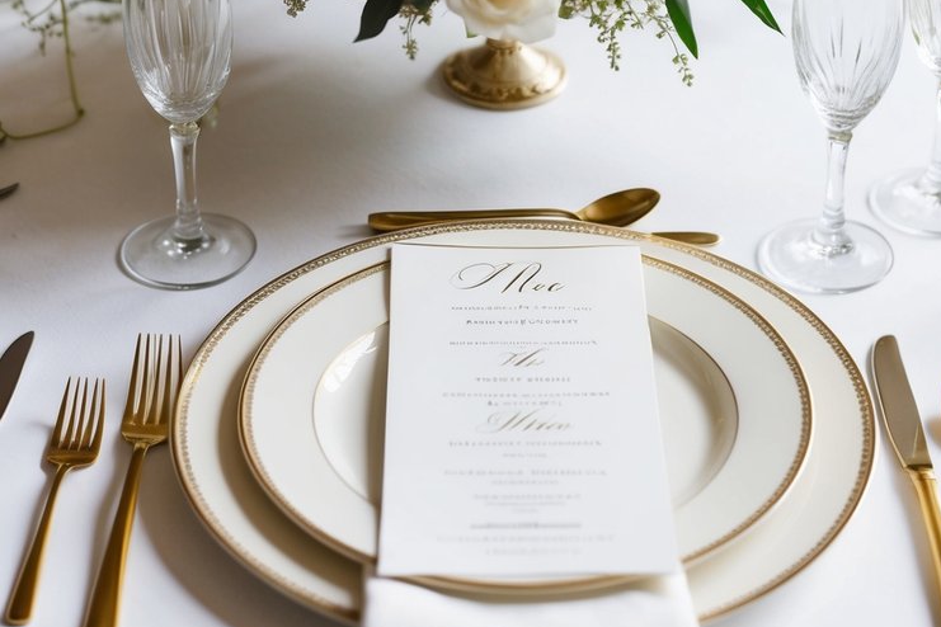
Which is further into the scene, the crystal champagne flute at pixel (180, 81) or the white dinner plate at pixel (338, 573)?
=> crystal champagne flute
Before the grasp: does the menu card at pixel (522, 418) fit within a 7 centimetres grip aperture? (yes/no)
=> no
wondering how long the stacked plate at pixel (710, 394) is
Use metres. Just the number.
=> 0.29
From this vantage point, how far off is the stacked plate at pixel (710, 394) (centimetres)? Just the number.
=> 108
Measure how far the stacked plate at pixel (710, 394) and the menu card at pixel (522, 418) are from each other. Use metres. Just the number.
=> 0.08
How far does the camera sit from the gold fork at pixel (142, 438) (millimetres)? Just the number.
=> 1063
